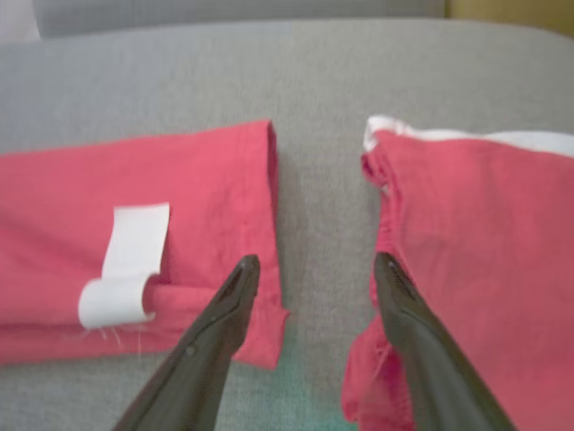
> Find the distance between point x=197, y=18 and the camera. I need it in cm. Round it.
Maybe 39 cm.
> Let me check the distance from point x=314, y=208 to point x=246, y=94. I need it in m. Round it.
Straight line: 0.12 m.
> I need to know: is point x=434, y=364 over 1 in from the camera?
Yes
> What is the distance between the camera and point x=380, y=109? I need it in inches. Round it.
Somewhere near 9 in.
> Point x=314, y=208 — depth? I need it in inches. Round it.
7 in.
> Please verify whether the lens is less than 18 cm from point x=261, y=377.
Yes
